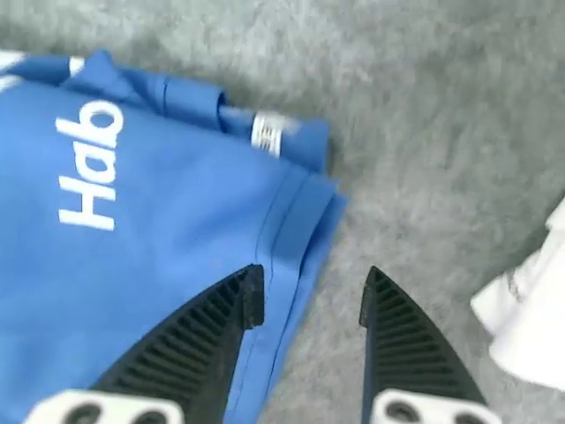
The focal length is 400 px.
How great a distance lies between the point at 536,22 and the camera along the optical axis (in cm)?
15.0

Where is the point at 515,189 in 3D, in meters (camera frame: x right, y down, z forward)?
(0.095, -0.010, 0.169)

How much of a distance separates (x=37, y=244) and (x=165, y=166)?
2.67 inches

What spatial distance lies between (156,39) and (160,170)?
0.050m

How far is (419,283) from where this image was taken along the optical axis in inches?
7.21

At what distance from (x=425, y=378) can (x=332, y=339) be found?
0.367 feet

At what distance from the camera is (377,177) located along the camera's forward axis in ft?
0.552

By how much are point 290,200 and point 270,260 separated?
0.087 feet

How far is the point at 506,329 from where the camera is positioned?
0.553 ft

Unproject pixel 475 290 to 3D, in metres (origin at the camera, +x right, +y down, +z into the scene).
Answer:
(0.085, 0.036, 0.184)

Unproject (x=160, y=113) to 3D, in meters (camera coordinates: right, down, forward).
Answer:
(-0.048, -0.037, 0.148)

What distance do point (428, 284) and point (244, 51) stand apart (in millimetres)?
128

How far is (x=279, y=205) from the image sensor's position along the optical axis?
15.5 cm

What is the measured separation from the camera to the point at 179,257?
0.551ft

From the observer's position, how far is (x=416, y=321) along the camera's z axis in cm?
10.3

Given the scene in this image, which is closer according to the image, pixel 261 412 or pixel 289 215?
pixel 289 215

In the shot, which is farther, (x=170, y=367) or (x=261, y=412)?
(x=261, y=412)

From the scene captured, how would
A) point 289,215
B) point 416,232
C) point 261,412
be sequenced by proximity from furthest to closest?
1. point 261,412
2. point 416,232
3. point 289,215

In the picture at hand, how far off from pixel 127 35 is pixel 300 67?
0.067 metres

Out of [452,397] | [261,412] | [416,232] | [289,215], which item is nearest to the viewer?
[452,397]

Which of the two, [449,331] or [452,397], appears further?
[449,331]

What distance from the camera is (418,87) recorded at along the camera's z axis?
157 millimetres

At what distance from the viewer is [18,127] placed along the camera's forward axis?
0.139 m
